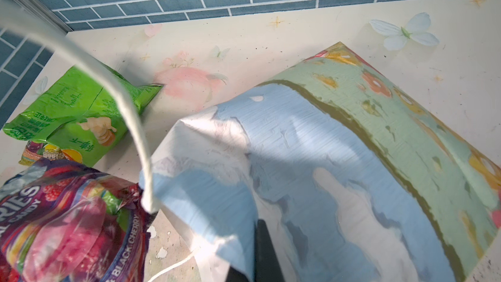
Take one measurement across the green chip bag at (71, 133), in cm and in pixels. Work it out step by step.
Real size ≈ 12.9 cm
Endpoints: (39, 96), (96, 162)
Size in pixels = √((96 − 39)² + (162 − 96)²) = 87 px
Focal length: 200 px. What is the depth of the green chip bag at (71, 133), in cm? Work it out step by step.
Distance from the camera = focal length × real size / size in pixels = 200 × 12.9 / 87 = 29.7 cm
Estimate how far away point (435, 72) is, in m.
0.34
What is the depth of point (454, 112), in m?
0.31
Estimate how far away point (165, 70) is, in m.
0.47
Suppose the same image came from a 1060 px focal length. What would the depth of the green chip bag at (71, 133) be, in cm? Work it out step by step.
Distance from the camera = focal length × real size / size in pixels = 1060 × 12.9 / 87 = 157.2 cm
